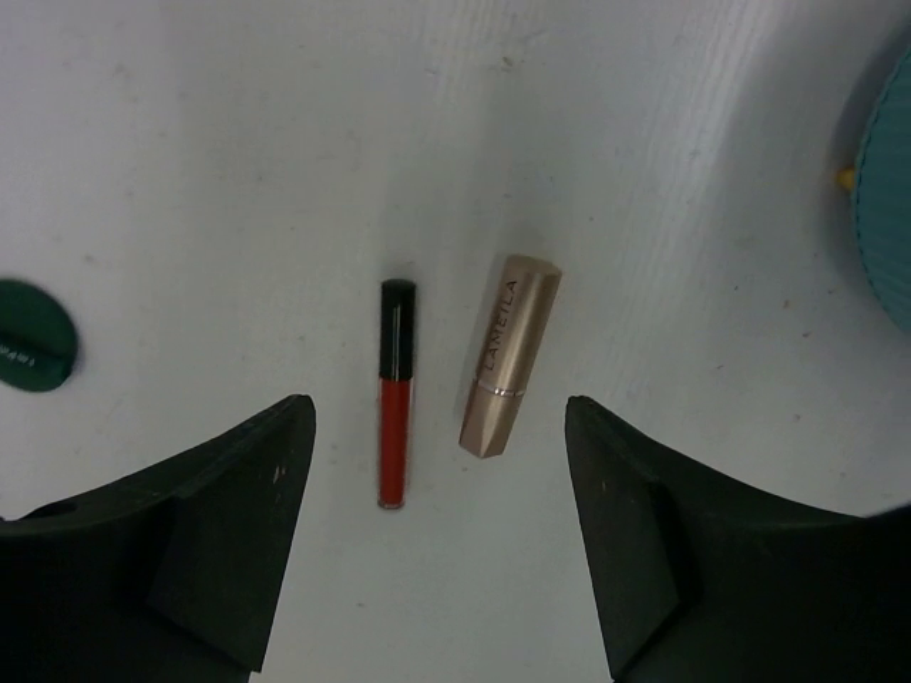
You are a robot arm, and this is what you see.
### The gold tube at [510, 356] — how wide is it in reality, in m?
about 0.020 m

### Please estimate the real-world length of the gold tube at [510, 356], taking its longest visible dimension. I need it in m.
about 0.080 m

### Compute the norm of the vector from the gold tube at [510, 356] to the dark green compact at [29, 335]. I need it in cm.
about 20.1 cm

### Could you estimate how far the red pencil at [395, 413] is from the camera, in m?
about 0.227 m

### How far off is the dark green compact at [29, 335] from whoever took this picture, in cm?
about 23.1 cm

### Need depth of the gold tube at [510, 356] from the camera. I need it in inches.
about 8.1 in

